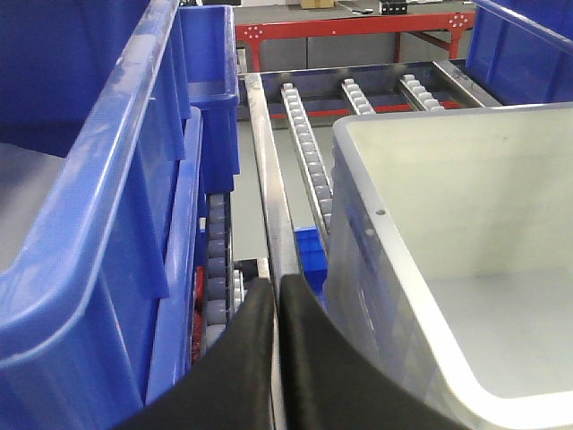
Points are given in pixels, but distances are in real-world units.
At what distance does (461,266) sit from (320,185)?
0.784ft

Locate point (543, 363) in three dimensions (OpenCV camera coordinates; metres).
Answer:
(0.261, 0.164, 0.438)

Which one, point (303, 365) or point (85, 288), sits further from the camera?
point (85, 288)

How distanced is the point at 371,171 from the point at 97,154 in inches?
11.28

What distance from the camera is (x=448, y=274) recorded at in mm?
524

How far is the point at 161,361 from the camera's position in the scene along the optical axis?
0.25m

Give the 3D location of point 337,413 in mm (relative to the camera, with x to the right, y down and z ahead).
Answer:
(9, 31, 64)

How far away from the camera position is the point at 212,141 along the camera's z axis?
621 mm

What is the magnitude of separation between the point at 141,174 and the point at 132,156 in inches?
1.18

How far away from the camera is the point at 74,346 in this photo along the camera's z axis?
5.43 inches

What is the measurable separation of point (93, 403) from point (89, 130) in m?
0.11

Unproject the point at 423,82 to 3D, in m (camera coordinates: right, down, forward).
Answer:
(0.317, -0.245, 0.964)

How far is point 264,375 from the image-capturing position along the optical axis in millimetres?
80

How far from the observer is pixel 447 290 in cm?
51.4

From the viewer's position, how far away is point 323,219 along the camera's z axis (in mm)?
612

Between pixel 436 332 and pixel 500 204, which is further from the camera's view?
pixel 500 204

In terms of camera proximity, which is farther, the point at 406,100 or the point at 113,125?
the point at 406,100

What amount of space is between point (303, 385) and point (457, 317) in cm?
46.5

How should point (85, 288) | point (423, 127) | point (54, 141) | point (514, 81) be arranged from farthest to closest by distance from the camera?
point (514, 81)
point (54, 141)
point (423, 127)
point (85, 288)

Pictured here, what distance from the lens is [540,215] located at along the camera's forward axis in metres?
0.49

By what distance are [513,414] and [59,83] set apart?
516mm

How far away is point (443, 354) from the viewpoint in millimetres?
190

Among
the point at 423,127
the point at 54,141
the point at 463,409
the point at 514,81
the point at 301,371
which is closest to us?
the point at 301,371
